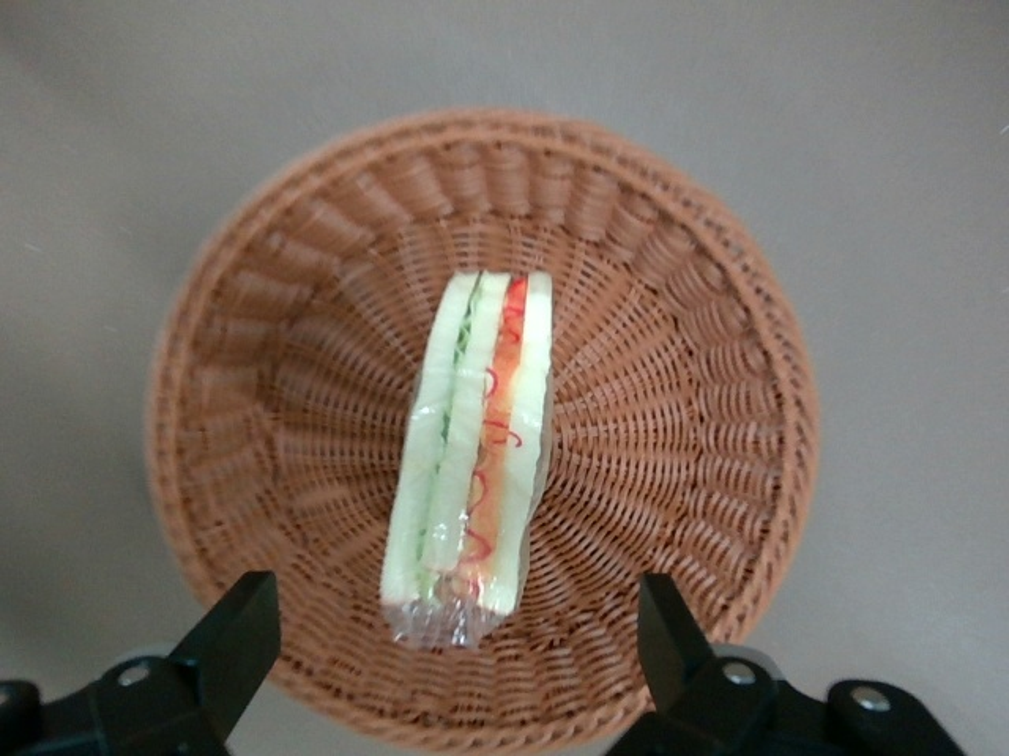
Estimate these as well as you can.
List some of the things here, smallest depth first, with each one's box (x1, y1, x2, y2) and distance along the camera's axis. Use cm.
wrapped sandwich: [382, 272, 552, 647]; 20.9 cm
brown wicker basket: [150, 110, 817, 753]; 31.2 cm

